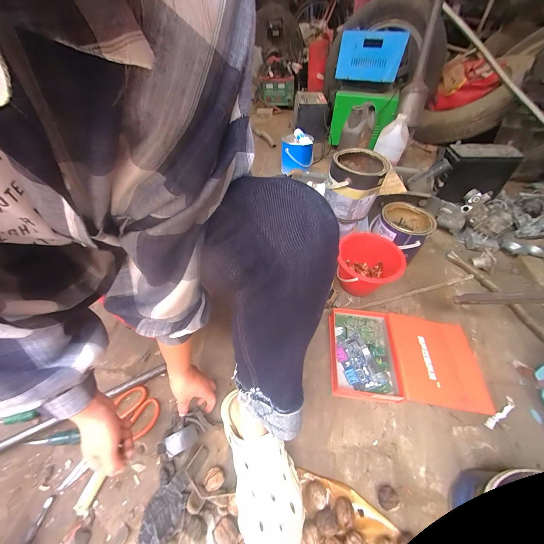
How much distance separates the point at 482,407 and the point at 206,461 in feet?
1.92

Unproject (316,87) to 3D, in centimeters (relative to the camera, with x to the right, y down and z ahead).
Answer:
(27.9, -116.5, 146.9)

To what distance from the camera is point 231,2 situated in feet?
0.42

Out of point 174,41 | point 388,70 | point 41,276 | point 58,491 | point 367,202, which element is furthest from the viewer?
point 388,70

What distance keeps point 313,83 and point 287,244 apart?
174.2 cm

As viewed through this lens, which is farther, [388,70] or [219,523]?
[388,70]

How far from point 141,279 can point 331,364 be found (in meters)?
0.48

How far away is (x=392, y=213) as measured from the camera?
811 millimetres

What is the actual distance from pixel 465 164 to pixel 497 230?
1.244 ft

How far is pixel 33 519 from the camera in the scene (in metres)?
0.42

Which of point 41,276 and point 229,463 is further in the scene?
point 229,463

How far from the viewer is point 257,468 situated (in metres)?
0.40

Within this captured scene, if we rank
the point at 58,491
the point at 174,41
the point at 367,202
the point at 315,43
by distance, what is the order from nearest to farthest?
the point at 174,41 → the point at 58,491 → the point at 367,202 → the point at 315,43

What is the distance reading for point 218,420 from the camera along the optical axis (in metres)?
0.52

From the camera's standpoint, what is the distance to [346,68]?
105.4 centimetres

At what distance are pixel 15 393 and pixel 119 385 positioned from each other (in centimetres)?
31.6

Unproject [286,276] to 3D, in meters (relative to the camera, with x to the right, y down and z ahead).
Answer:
(0.013, 0.004, 0.206)

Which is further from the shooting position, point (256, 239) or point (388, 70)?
point (388, 70)

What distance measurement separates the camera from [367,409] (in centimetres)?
53.7

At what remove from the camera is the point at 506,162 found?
34.39 inches

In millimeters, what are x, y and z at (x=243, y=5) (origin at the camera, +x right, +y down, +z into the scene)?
(-16, -153, 133)

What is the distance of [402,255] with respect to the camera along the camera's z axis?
654mm

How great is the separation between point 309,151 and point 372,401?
100.7 centimetres
